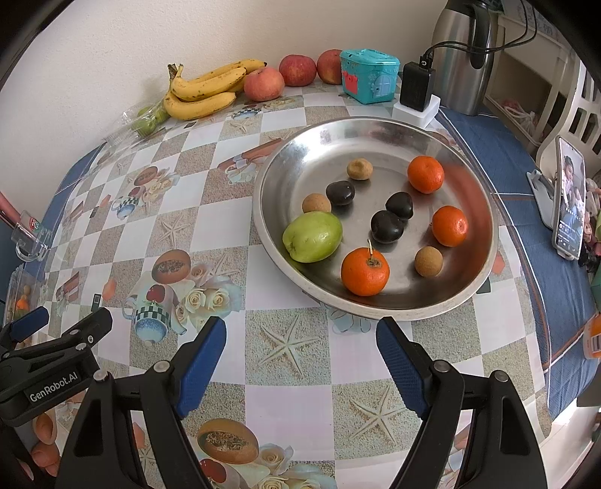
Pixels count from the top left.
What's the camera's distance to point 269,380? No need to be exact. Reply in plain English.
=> The image puts point 269,380 at a depth of 157 mm.
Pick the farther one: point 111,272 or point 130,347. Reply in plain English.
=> In this photo, of point 111,272 and point 130,347, the more distant one is point 111,272.
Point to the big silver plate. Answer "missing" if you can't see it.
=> 301,151
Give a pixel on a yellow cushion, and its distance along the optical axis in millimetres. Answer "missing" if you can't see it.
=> missing
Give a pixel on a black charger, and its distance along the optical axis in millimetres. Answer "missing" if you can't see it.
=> 415,85, 208 mm
